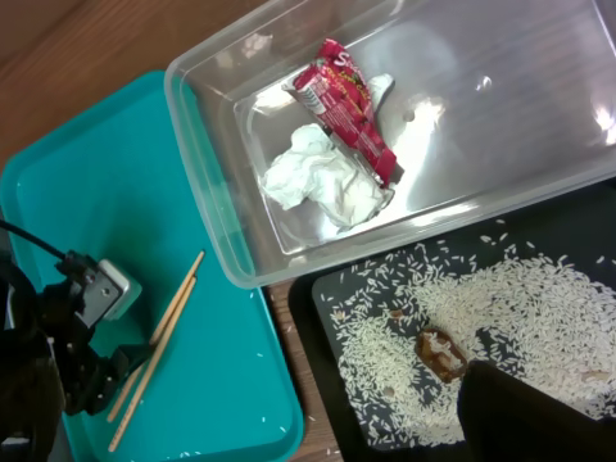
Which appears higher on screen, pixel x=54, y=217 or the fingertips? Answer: Pixel x=54, y=217.
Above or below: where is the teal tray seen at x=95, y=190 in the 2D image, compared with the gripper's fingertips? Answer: Above.
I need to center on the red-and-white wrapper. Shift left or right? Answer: Right.
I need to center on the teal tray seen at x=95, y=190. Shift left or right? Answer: Left.
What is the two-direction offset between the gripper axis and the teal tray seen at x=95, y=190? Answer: 19.1 centimeters to the left / 8.8 centimeters down.
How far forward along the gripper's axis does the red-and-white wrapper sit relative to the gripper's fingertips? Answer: Approx. 28.8 centimeters.
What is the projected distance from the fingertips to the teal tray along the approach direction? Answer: Approx. 38.4 centimeters.
